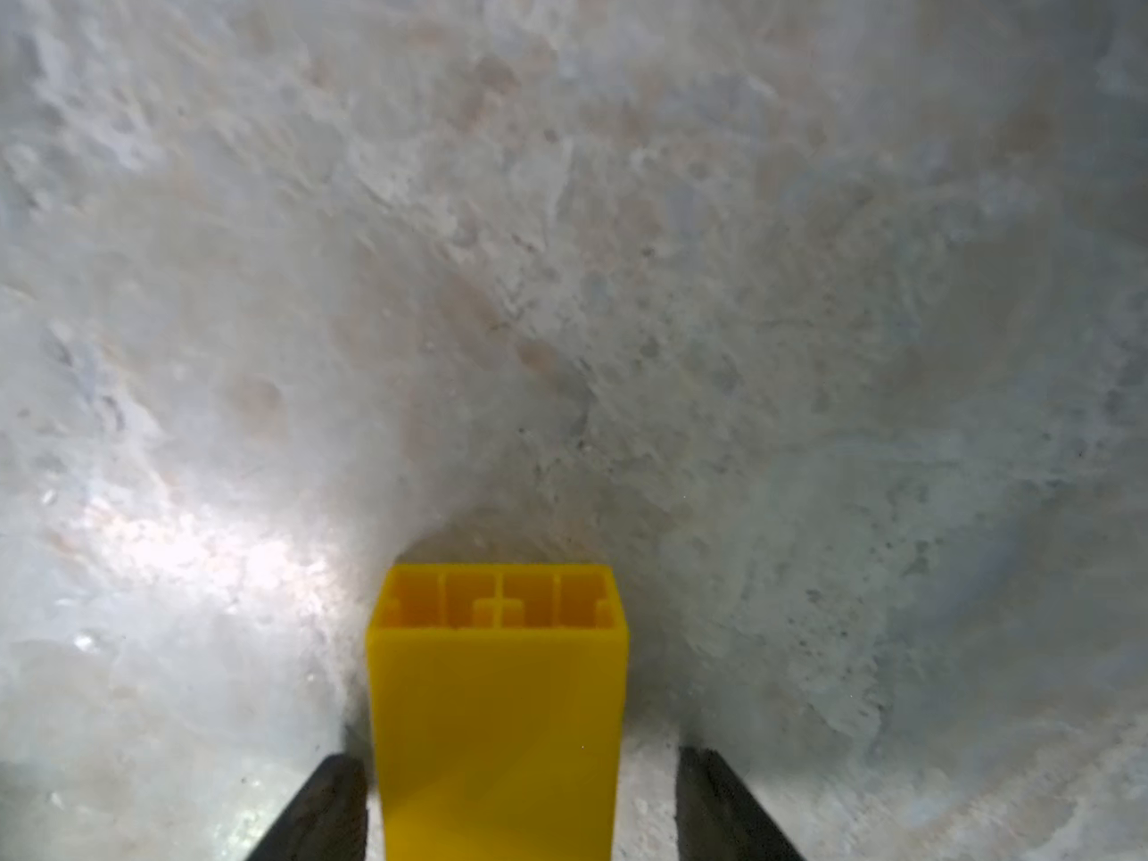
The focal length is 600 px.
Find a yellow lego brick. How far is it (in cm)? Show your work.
Location: (496, 644)
Edge pixels: (372, 722), (621, 722)
Apparent size = 621 - 372 = 249 px
Physical size ≈ 3.2 cm
Depth = focal length * physical size / apparent size = 600 * 3.2 / 249 = 7.7 cm
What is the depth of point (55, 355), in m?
0.073
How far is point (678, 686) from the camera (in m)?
0.093
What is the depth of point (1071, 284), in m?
0.074
